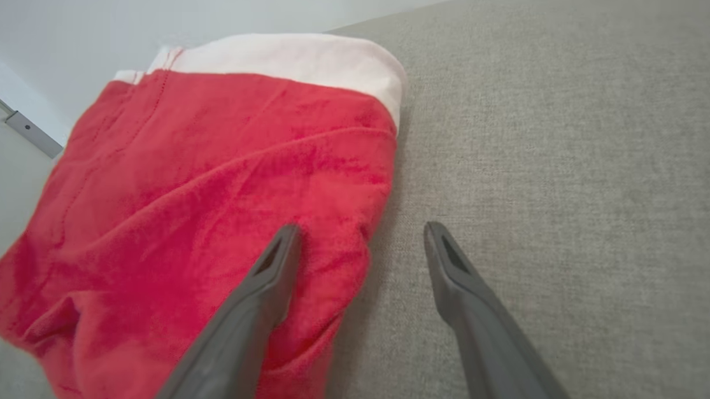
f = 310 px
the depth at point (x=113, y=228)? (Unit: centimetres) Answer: Approximately 12.4 centimetres.
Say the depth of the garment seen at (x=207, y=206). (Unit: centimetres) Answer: The garment seen at (x=207, y=206) sits about 12.3 centimetres away.
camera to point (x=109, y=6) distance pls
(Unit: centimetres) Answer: 62.6 centimetres from the camera.
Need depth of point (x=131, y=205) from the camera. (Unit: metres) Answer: Point (x=131, y=205) sits about 0.129 metres away.
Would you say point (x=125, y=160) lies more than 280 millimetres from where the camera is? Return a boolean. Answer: False
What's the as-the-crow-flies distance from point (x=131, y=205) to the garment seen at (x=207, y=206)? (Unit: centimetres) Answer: Looks like 3.4 centimetres.
